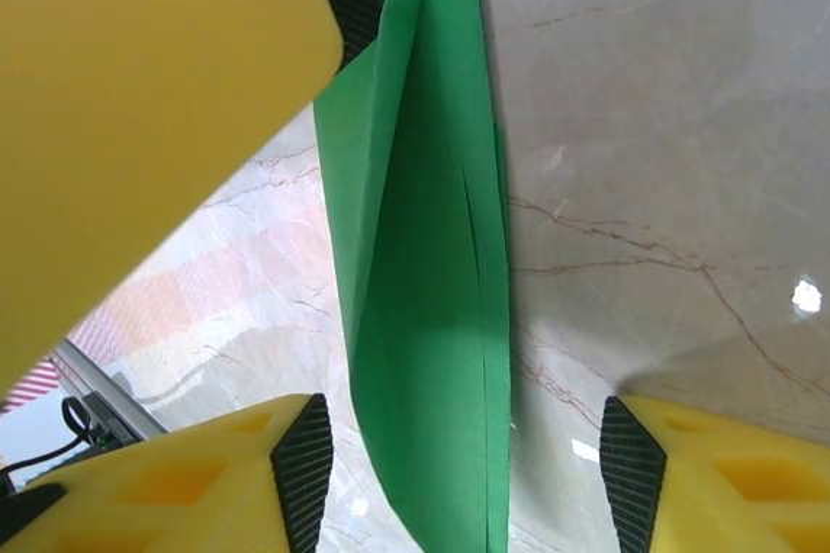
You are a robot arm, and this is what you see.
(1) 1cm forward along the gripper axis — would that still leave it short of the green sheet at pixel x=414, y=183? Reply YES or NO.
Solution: YES
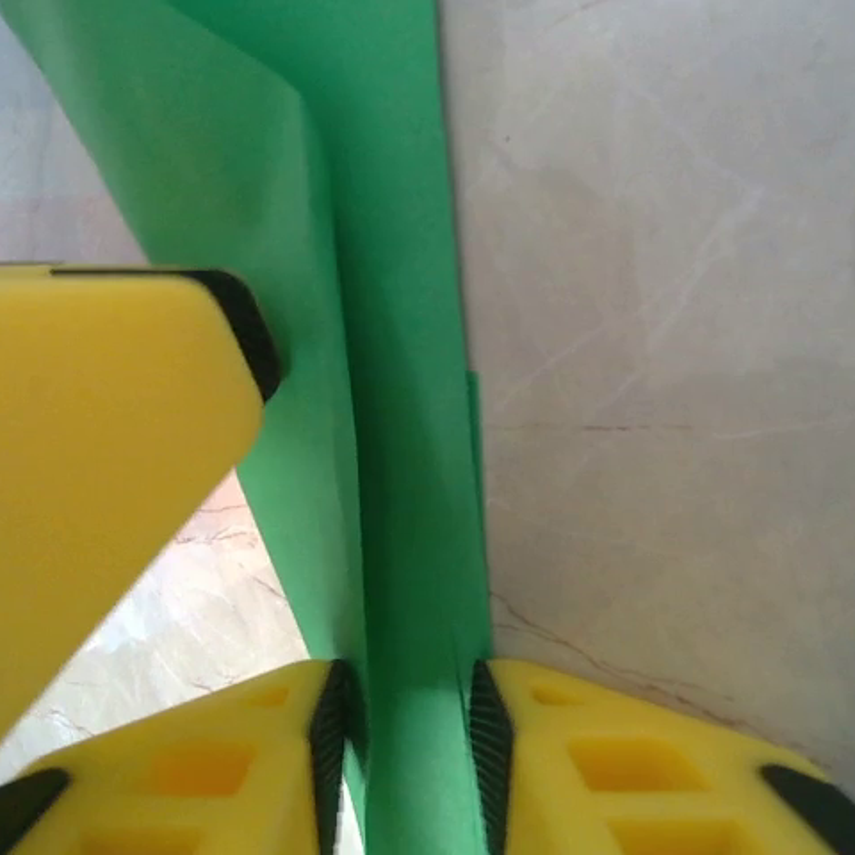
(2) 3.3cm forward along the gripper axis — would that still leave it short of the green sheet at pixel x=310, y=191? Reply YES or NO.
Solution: NO
